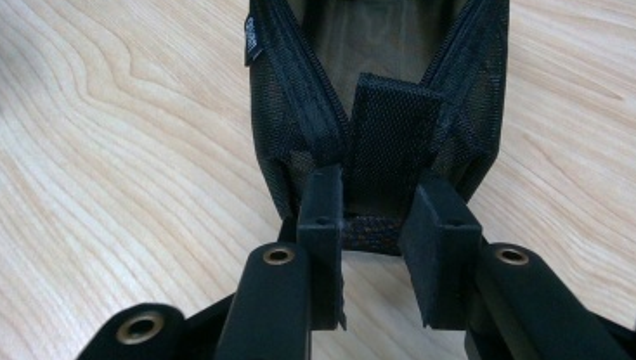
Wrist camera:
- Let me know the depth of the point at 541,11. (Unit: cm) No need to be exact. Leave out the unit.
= 24
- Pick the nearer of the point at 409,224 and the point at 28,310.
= point at 409,224
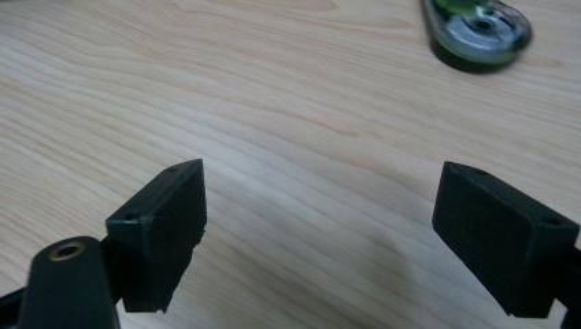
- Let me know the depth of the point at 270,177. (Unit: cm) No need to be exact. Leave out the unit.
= 13
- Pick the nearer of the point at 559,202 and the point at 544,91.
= point at 559,202
